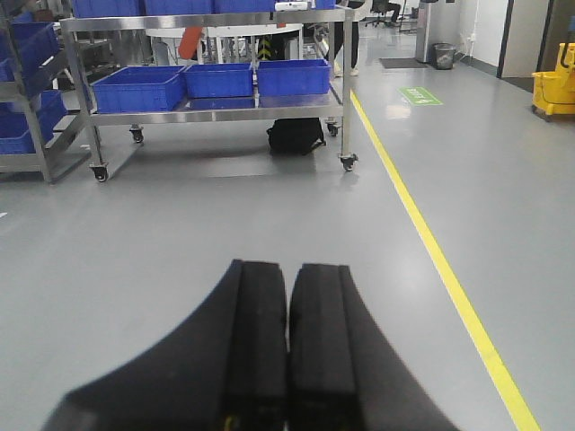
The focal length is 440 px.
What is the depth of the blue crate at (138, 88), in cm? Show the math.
Physical size ≈ 51.4 cm
Opposite edges: (94, 90), (184, 87)
Apparent size = √((184 − 94)² + (90 − 87)²) = 90 px
Distance = focal length × physical size / apparent size = 440 × 51.4 / 90 = 251.3 cm
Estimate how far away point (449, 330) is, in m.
1.396
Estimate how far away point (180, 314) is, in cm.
149.6
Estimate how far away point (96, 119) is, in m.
2.437
